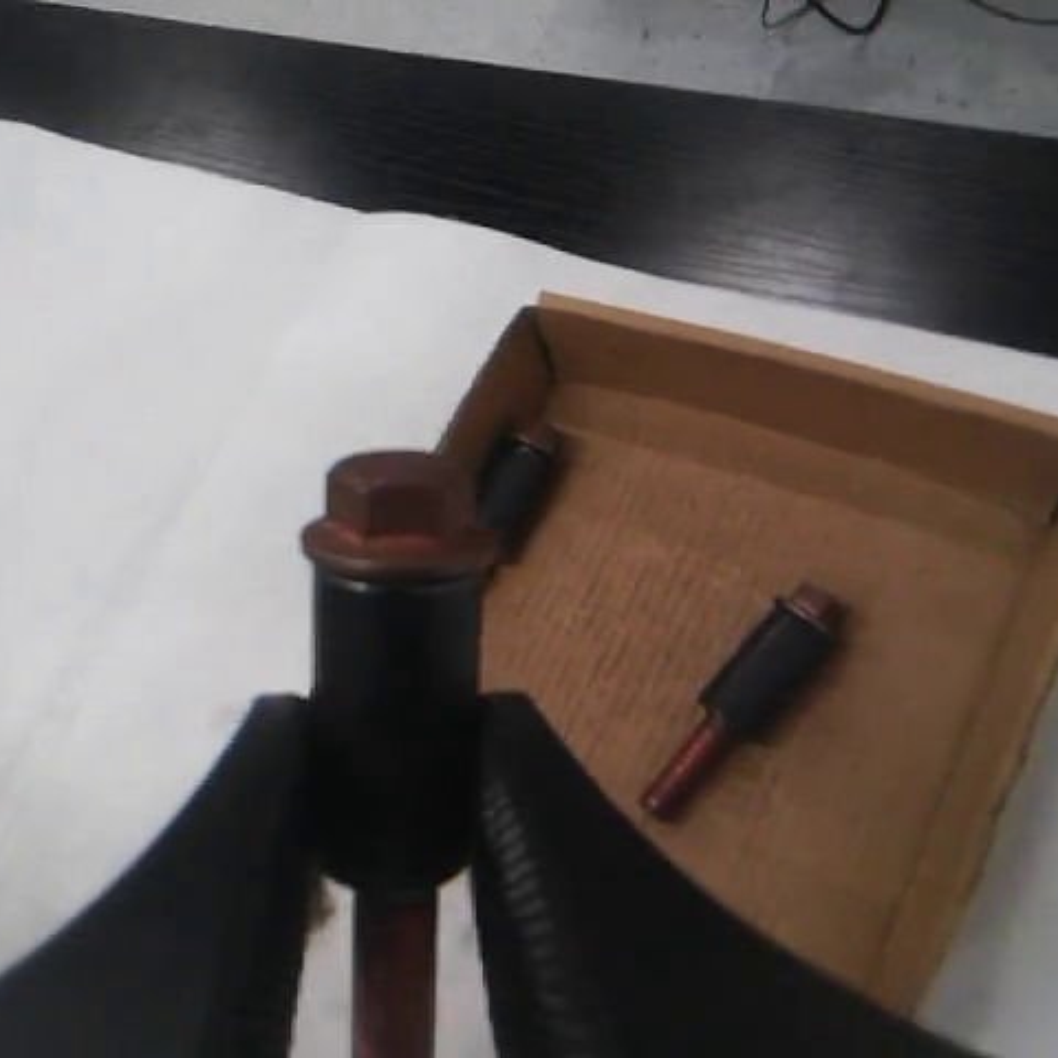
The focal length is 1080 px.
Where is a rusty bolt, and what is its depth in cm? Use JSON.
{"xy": [400, 508], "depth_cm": 10.5}
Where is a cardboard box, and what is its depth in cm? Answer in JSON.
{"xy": [743, 468], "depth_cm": 32.2}
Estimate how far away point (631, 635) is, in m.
0.315
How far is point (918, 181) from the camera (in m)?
0.340
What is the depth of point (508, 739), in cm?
10.4
